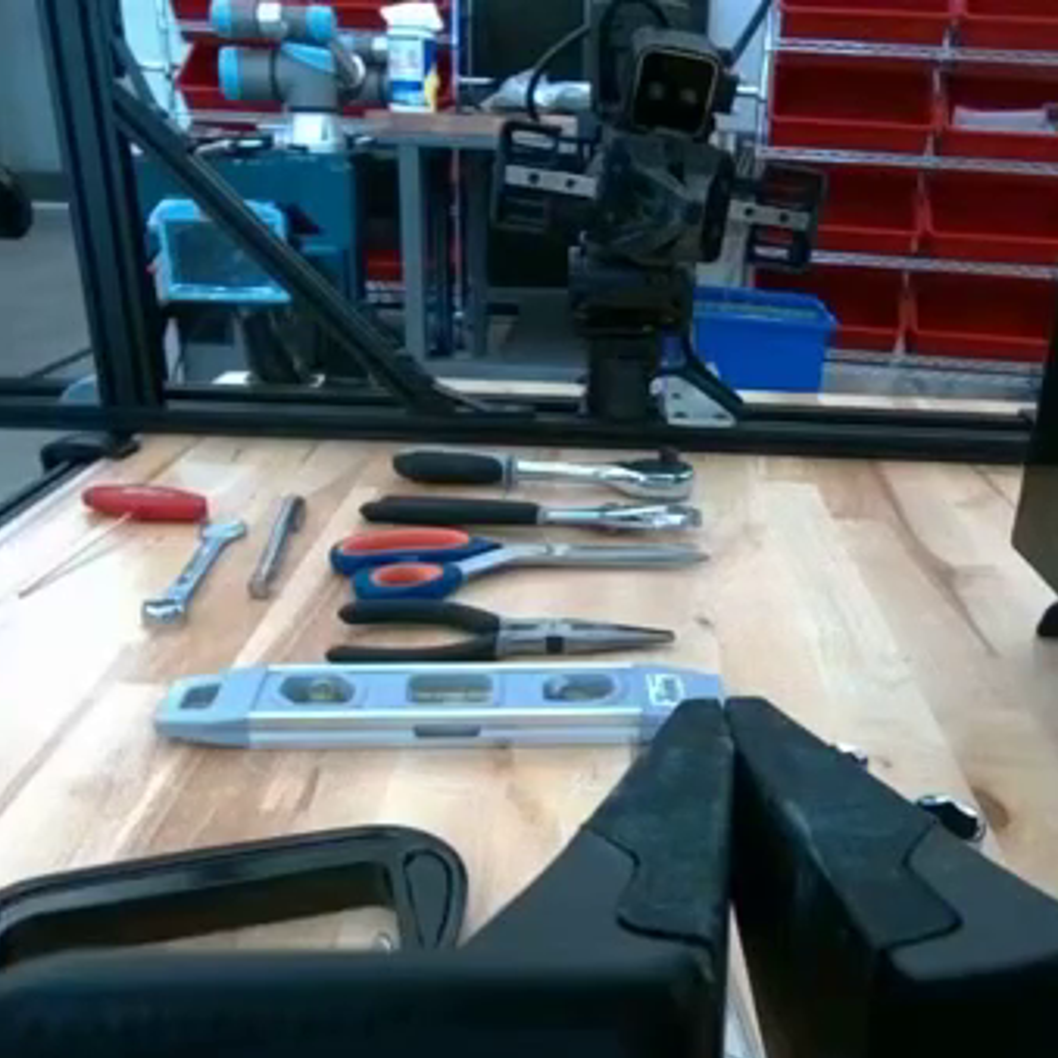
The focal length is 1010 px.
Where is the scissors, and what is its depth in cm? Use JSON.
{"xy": [407, 563], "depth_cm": 53.0}
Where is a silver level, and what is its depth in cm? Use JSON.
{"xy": [391, 703], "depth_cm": 40.0}
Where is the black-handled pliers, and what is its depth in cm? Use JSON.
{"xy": [504, 638], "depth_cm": 46.2}
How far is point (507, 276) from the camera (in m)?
3.32
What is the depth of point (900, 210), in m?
3.40
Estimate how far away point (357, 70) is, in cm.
263.9
